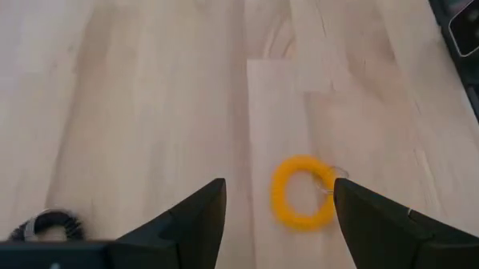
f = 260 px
[request] The black spring keychain at column 54, row 217 is the destination. Which way should the orange keychain at column 299, row 221 be pushed: left or right?
[reply] Left.
[request] Along the gripper's pointing axis, does a displacement of 10 cm bring the fingertips beyond the plane level with the orange keychain at column 299, row 221? Answer yes or no.
[reply] Yes.
